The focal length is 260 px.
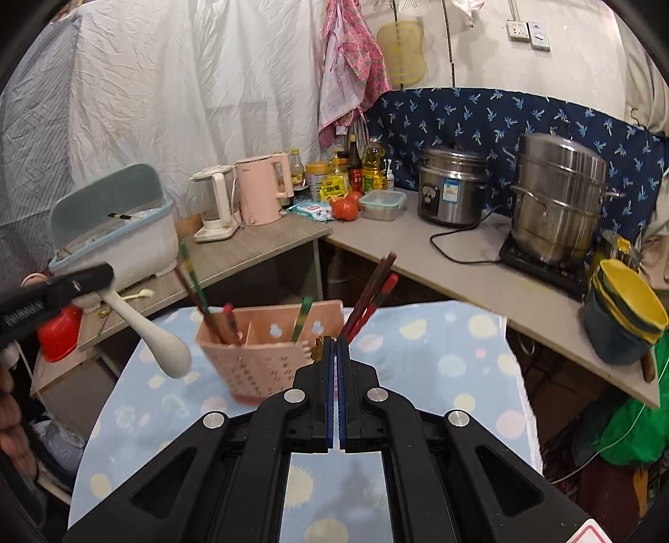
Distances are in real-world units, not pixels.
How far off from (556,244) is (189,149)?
1.147 metres

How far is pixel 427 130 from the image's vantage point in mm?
966

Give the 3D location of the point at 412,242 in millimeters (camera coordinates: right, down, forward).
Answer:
(224, -114, 742)

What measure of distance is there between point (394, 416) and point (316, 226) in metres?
0.780

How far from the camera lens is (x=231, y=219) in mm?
757

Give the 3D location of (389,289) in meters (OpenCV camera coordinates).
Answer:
(0.053, 0.008, 0.261)

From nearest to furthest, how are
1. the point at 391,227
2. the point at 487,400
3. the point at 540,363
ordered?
the point at 487,400 → the point at 540,363 → the point at 391,227

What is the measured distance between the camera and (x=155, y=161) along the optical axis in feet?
2.131

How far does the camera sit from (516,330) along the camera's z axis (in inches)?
16.97

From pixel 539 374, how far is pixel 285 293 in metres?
1.000

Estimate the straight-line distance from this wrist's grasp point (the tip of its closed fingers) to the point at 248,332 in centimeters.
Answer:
23.6

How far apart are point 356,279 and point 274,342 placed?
0.649 meters

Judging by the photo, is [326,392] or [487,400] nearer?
[326,392]

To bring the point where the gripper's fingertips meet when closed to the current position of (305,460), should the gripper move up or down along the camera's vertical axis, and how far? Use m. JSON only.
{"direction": "down", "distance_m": 0.203}

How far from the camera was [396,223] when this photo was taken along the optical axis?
2.855 feet

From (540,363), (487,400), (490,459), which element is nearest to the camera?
(490,459)

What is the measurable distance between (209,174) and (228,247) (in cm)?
24.0

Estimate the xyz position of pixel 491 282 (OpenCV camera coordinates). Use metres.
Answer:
(0.374, 0.004, 0.550)

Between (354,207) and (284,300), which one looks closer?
(354,207)

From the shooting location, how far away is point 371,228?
2.749 ft

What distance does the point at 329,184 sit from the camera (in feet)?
3.154

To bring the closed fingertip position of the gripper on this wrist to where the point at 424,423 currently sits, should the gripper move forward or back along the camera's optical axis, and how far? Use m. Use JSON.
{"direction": "back", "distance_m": 0.060}

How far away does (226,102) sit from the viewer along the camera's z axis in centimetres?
74.2

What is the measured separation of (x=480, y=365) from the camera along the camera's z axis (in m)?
0.364

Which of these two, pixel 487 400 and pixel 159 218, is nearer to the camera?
pixel 487 400

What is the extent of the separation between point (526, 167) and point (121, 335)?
3.671ft

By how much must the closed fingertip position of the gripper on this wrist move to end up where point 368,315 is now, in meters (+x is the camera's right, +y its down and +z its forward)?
(0.034, 0.001, 0.154)
